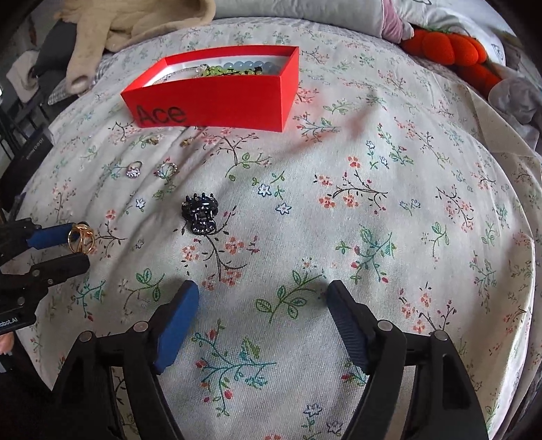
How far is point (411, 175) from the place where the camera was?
158 millimetres

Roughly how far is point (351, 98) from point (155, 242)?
0.255 metres

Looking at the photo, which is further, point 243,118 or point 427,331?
point 243,118

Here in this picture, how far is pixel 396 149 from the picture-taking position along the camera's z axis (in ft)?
0.570

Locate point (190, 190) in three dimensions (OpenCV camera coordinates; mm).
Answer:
(-58, -22, 144)

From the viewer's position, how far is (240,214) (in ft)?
0.449

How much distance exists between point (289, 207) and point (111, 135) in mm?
245

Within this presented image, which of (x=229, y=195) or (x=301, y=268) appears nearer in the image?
(x=301, y=268)

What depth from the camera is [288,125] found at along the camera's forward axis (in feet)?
0.606

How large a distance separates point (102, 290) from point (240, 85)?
188mm

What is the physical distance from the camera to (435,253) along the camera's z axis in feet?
0.405

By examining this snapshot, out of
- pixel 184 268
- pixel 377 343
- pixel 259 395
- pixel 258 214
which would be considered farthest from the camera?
pixel 258 214

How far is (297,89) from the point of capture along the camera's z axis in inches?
8.49

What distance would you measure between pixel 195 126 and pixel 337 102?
0.522 ft

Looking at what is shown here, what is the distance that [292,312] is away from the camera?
0.348 feet

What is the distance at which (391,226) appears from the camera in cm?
13.4

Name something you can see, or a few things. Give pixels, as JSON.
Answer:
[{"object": "gold rings", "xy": [81, 238]}, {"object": "orange plush", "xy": [449, 47]}, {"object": "beige garment", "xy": [132, 20]}]

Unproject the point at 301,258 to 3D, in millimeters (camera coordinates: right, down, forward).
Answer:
(18, 23, 123)
